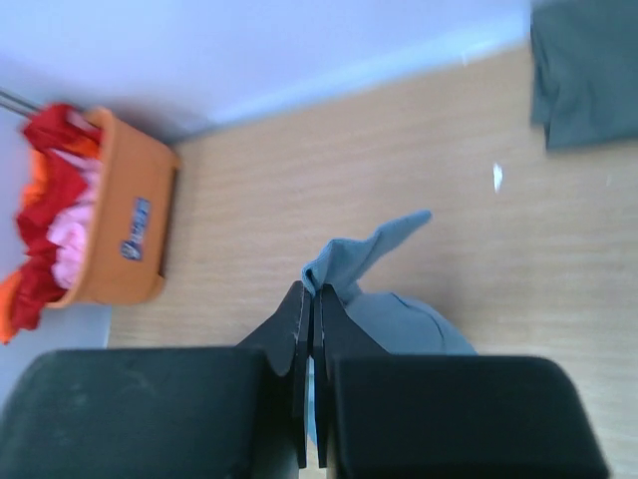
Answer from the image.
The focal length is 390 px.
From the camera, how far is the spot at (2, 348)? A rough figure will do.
75 cm
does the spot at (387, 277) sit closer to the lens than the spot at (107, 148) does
yes
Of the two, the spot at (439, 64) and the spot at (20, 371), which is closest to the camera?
the spot at (439, 64)
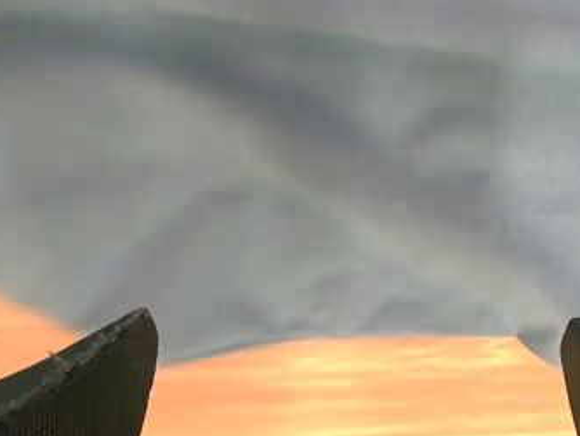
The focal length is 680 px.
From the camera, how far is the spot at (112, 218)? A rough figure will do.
23 cm
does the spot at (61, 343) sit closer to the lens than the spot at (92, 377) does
no
